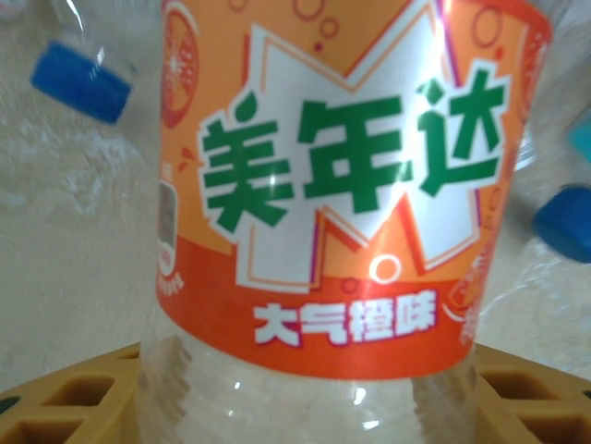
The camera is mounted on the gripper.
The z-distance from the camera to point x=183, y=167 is 5 centimeters.
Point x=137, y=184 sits 17 centimeters from the camera.
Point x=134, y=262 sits 17 centimeters from the camera.
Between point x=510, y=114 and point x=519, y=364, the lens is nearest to point x=510, y=114.
